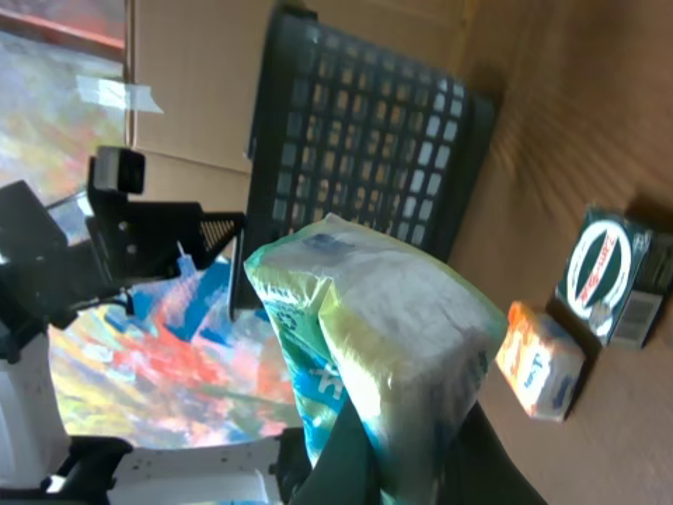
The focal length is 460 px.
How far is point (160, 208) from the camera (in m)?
0.41
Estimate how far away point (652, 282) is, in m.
0.23
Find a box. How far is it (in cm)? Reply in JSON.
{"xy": [626, 260], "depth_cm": 23.7}
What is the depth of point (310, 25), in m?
0.50
